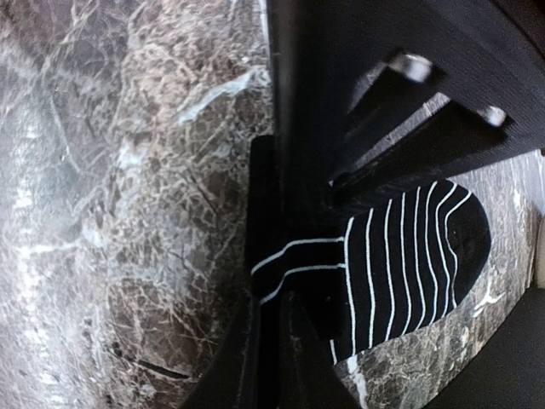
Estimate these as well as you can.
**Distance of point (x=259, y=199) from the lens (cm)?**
~9.3 centimetres.

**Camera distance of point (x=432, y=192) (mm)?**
~137 millimetres.

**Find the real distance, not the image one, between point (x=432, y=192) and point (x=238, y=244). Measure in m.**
~0.108 metres.

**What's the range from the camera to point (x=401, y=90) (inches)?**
~2.8 inches.

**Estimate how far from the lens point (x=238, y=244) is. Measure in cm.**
~9.4 centimetres.

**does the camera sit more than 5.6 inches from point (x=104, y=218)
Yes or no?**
No.

